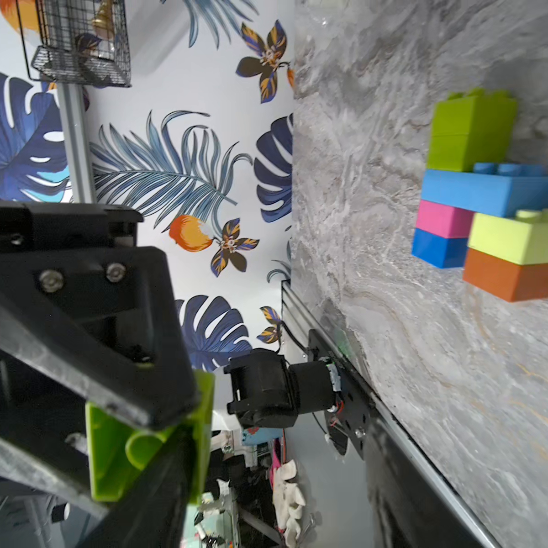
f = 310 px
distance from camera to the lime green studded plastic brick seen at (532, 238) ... 5.8 inches
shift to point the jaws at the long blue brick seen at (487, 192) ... right by 4.4 inches / up by 1.9 inches
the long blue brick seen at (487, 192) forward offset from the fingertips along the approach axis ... 4.1 inches
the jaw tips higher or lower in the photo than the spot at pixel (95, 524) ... higher
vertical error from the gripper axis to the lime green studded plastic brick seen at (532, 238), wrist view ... up by 1.3 inches
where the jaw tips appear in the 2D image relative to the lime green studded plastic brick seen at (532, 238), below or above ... below
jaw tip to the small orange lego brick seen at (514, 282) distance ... 5.5 inches
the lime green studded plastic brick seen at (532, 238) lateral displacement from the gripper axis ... right by 4.8 inches
